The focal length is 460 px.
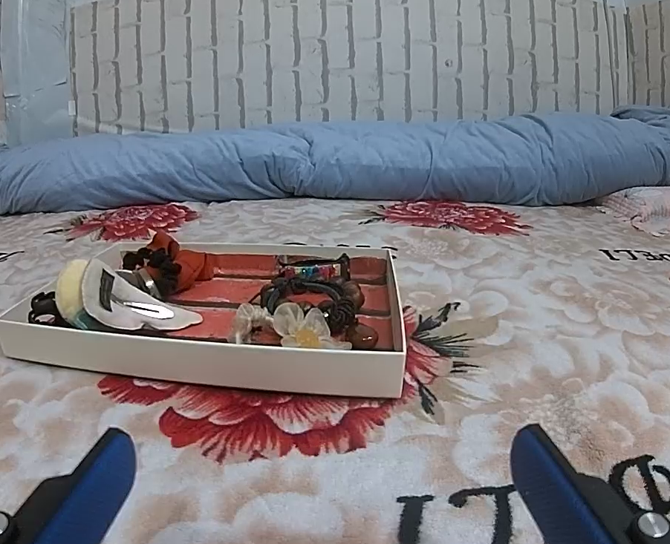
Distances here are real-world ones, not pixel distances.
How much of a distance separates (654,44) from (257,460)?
5.041ft

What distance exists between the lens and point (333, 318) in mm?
366

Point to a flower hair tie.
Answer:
[301,326]

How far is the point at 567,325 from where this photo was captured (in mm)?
378

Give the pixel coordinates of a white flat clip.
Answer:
[142,307]

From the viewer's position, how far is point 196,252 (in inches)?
18.61

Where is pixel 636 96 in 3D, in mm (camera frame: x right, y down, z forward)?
(988, -584, 1180)

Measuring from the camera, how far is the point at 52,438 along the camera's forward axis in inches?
9.20

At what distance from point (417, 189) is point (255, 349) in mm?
686

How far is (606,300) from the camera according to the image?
0.420 m

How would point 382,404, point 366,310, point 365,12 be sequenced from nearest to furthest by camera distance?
point 382,404 → point 366,310 → point 365,12

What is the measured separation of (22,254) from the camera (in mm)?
609

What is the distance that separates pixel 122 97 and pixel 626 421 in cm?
145.8

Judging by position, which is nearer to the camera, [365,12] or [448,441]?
[448,441]

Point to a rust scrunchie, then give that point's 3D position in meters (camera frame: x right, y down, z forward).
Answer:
(189, 263), at (-0.149, -0.010, 0.454)

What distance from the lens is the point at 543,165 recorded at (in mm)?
872

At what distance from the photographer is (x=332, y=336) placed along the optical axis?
36.6 centimetres

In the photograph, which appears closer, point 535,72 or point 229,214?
point 229,214

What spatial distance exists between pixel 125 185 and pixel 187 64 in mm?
546

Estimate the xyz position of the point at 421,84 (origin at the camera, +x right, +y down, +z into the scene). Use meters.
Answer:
(0.255, -0.551, 1.247)
